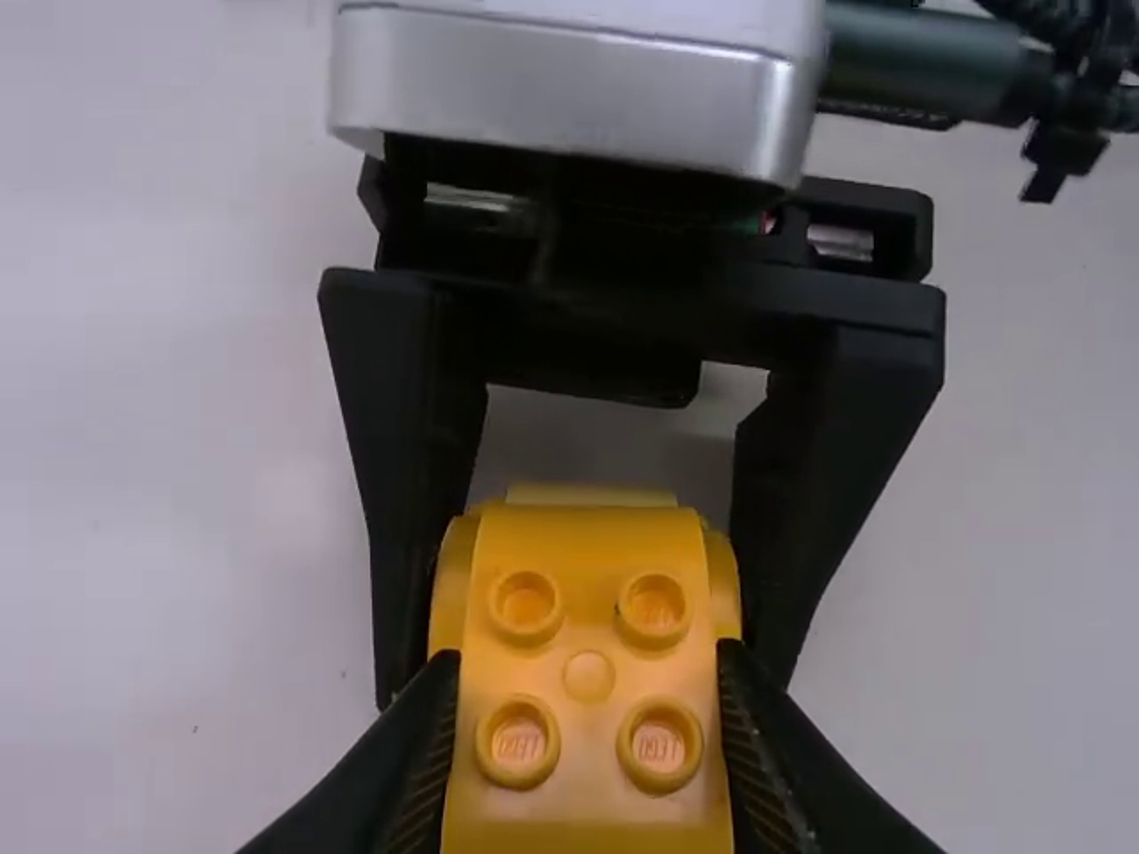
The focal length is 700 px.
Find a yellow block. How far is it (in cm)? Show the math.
Location: (588, 612)
Opposite edges: (461, 675), (714, 675)
Apparent size = 714 - 461 = 253 px
Actual size ≈ 3.1 cm
Depth = focal length × actual size / apparent size = 700 × 3.1 / 253 = 8.6 cm
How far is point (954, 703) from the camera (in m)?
0.146
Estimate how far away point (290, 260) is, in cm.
21.2
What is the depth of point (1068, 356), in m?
0.210
